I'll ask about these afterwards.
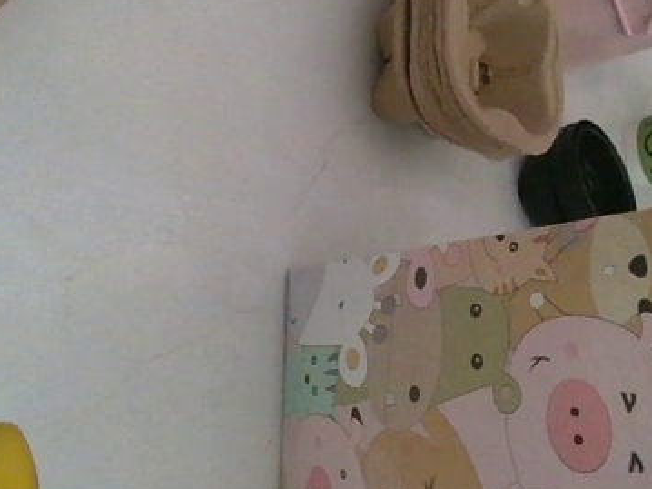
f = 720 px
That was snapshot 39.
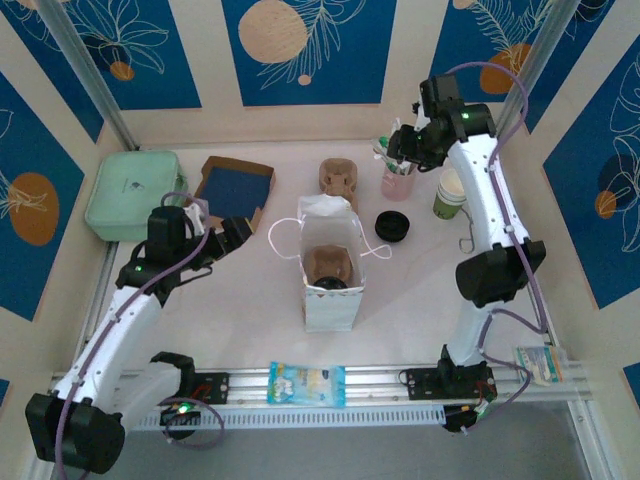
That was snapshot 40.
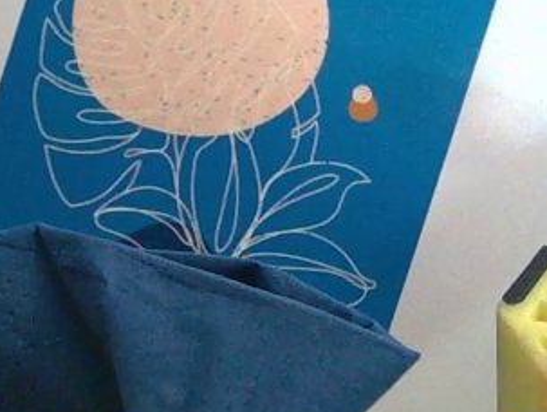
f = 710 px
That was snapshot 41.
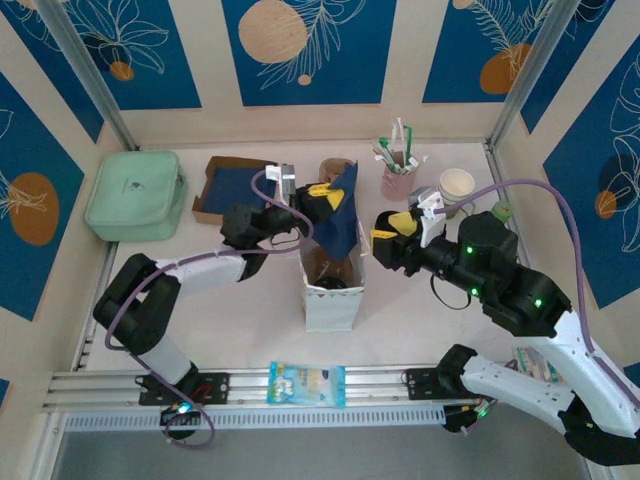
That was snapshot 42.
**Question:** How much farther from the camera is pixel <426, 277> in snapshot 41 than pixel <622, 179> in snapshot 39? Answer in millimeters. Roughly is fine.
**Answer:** 167 mm.

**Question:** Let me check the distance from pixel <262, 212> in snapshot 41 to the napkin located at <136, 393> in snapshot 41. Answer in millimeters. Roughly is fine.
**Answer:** 586 mm.

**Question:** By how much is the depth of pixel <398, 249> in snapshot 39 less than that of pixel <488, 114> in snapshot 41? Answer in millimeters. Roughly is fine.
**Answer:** 283 mm.

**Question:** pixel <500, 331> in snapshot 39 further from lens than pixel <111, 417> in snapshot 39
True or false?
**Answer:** False.

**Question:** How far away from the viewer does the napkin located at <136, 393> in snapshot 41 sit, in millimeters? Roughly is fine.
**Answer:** 77 mm.

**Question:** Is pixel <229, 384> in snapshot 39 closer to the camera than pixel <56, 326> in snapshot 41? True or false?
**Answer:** False.

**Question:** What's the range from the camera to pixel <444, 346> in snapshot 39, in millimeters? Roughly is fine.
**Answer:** 259 mm.

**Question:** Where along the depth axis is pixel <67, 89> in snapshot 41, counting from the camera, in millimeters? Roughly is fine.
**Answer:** 652 mm.

